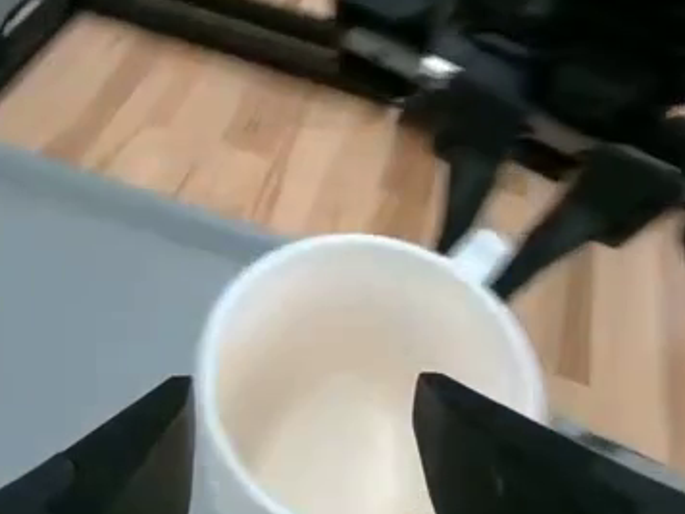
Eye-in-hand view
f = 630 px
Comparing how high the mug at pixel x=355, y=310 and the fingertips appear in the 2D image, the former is higher.
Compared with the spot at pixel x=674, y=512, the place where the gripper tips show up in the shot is higher.
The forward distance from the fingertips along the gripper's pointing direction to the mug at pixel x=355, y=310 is 69 mm.
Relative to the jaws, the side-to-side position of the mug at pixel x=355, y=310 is 18 mm to the right.
